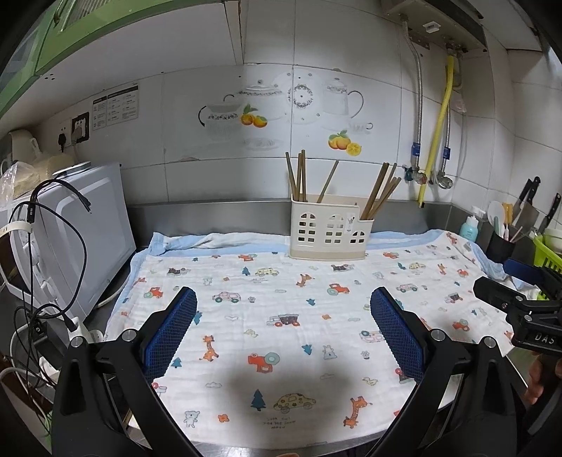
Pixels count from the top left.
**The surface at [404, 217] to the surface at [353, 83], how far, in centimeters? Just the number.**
44.2

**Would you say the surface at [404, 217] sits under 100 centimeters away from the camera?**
yes

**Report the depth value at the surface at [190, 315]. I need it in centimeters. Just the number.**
9.9

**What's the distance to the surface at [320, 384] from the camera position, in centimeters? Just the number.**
23.0

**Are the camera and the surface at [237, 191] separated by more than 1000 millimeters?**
no

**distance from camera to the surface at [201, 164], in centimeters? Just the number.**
50.9

